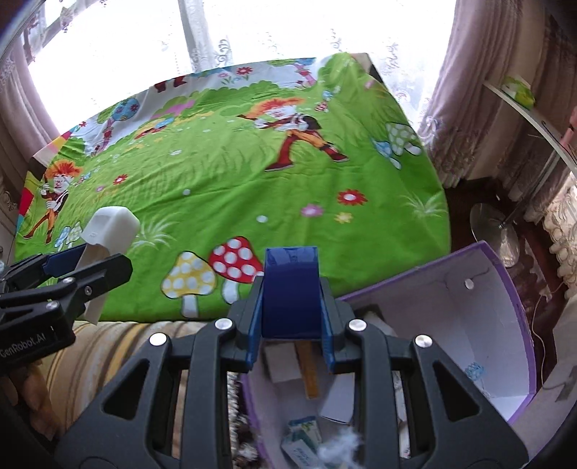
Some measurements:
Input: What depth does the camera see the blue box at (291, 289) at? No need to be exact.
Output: 10 cm
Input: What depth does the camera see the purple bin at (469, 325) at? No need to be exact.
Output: 23 cm
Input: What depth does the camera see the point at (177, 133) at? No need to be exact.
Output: 39 cm
